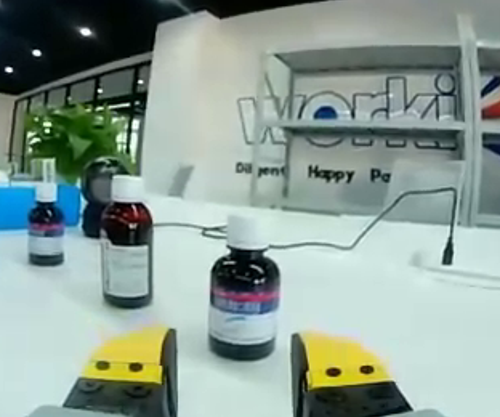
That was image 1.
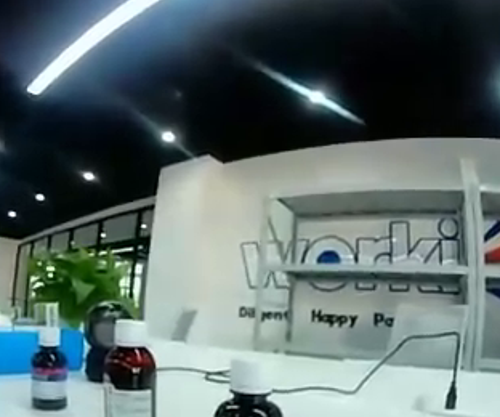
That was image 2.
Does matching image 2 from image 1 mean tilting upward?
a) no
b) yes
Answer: b
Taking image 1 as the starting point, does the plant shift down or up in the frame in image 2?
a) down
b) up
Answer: a
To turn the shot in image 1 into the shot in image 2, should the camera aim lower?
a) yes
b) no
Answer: b
